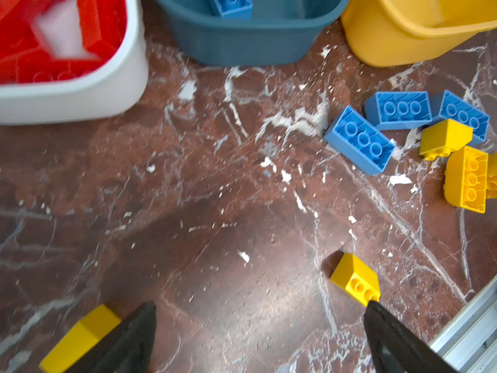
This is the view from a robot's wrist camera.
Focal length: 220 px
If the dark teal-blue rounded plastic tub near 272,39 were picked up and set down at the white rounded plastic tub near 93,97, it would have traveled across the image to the left.
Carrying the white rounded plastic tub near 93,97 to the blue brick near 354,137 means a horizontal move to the right in the frame.
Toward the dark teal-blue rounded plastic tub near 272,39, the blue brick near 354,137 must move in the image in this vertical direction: up.
